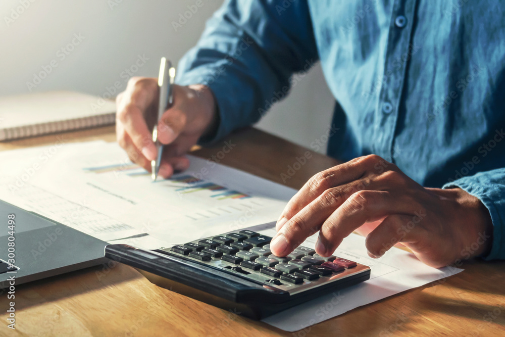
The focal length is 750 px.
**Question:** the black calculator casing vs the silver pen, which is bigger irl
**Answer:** the black calculator casing

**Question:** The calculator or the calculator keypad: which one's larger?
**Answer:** the calculator

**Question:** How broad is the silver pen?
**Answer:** 11 mm

